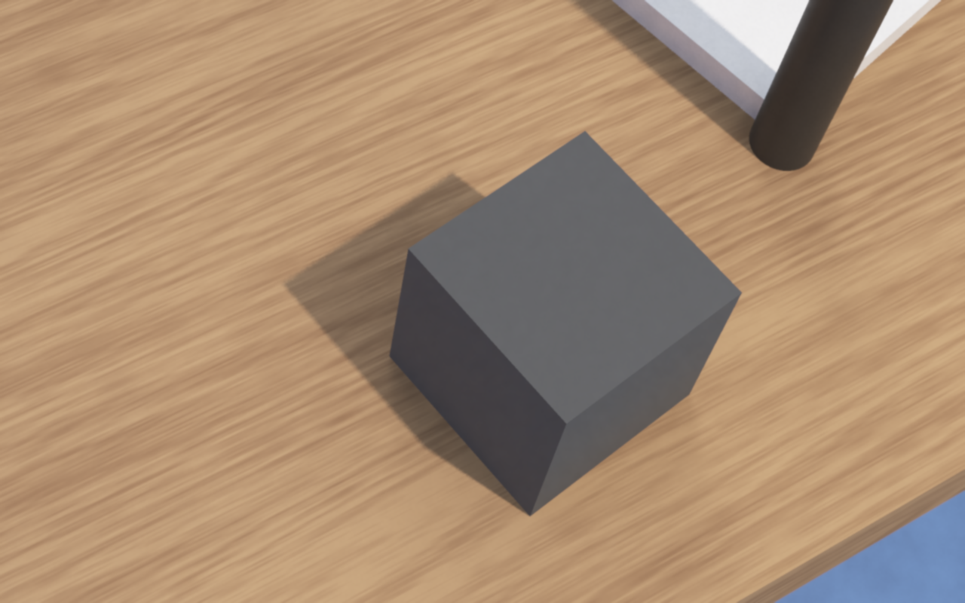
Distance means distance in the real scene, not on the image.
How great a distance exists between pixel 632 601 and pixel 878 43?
15.1 cm

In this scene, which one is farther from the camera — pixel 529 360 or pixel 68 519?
pixel 68 519

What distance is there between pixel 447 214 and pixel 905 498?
0.116 meters

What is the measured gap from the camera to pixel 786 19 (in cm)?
43.5

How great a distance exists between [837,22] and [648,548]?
0.114 metres

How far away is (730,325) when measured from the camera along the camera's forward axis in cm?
40.3

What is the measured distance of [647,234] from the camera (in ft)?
1.172

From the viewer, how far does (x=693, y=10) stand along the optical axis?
0.433 metres

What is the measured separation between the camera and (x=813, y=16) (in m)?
0.382

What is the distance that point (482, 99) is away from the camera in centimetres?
42.3

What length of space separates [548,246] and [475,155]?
0.068 metres

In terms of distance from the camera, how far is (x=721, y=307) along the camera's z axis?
0.352 metres

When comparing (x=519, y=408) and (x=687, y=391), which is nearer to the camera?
(x=519, y=408)

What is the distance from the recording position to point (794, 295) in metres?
0.409

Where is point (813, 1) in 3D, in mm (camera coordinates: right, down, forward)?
(68, -62, 381)

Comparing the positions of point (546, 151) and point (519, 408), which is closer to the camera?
point (519, 408)

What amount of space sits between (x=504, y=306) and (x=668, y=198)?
0.275ft

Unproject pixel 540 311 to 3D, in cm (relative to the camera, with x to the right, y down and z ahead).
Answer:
(1.1, 0.2, 34.6)

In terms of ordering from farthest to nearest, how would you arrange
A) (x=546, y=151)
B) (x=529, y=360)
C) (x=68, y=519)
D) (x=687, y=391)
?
(x=546, y=151) → (x=687, y=391) → (x=68, y=519) → (x=529, y=360)

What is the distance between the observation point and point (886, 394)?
400mm

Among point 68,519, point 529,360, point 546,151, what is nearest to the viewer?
point 529,360

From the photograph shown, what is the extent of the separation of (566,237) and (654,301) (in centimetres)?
2.1

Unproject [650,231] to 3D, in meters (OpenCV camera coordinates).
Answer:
(0.033, -0.014, 0.358)
